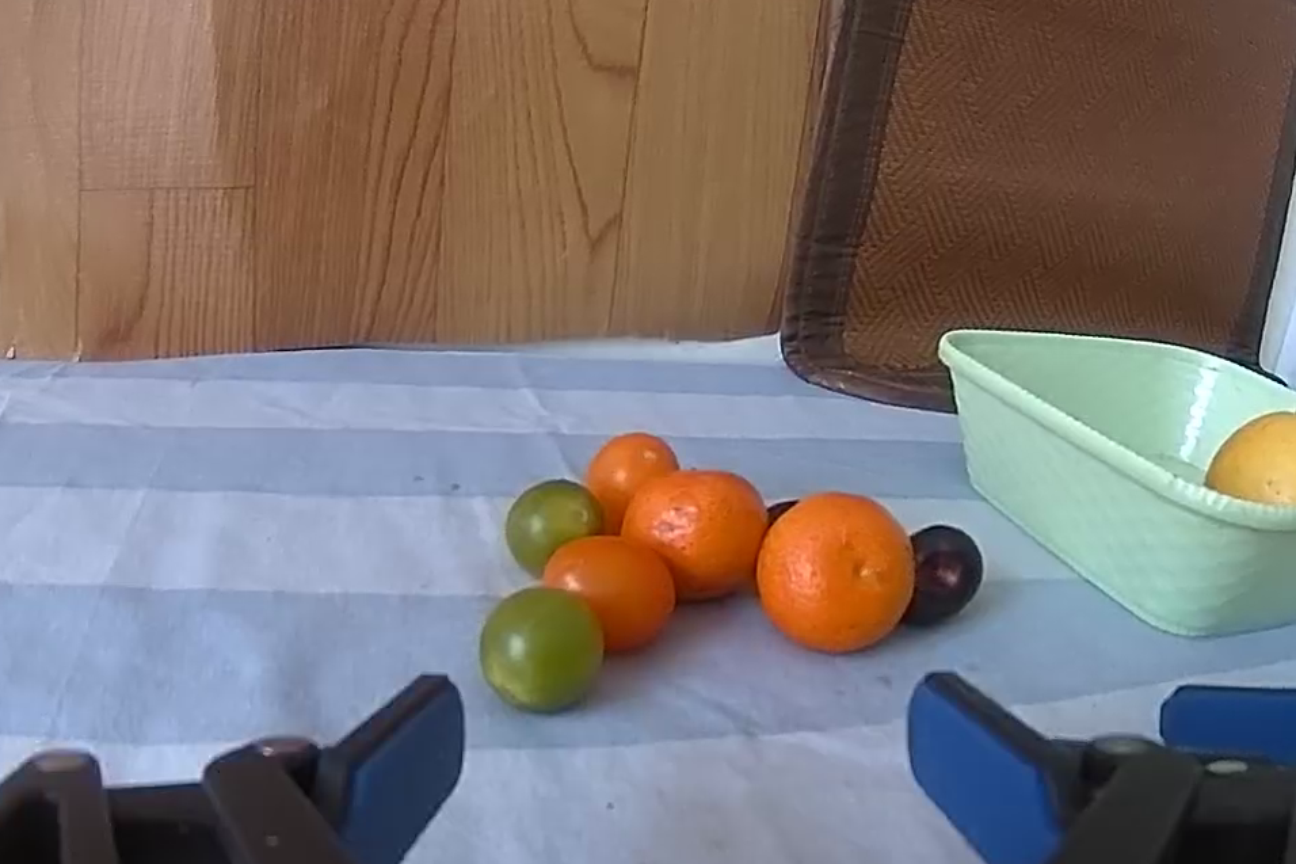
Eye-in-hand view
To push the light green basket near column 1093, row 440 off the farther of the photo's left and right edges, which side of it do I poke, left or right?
Right
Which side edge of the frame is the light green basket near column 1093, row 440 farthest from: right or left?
Left
